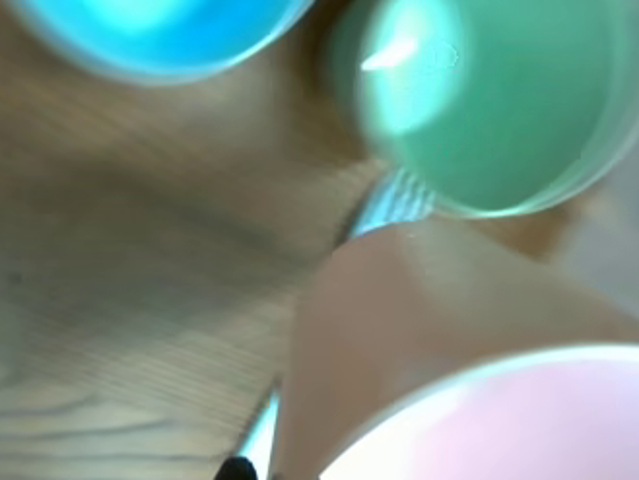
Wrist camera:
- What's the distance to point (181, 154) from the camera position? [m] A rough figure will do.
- Its depth is about 0.24 meters.
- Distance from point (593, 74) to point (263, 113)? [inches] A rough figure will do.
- Best guess: 4 inches.
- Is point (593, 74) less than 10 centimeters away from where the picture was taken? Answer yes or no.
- no
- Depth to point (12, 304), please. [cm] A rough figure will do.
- Around 23 centimeters.
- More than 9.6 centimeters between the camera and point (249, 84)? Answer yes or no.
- yes
